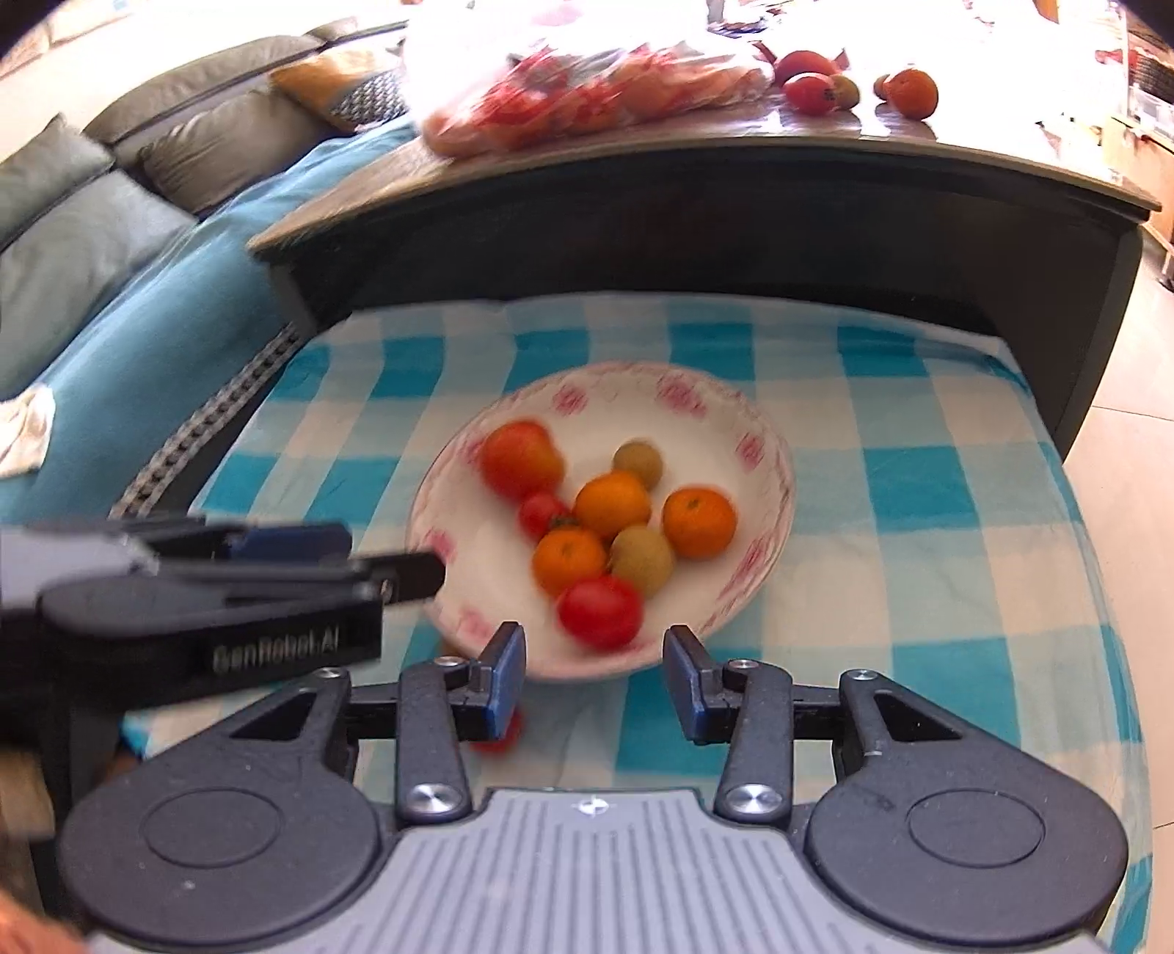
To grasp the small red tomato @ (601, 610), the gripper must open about 32 mm.
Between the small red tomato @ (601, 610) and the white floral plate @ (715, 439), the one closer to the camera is the small red tomato.
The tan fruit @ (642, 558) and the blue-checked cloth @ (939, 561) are 139 mm apart.
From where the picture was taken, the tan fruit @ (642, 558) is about 223 mm away.
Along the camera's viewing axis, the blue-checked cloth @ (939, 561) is 213 mm out.
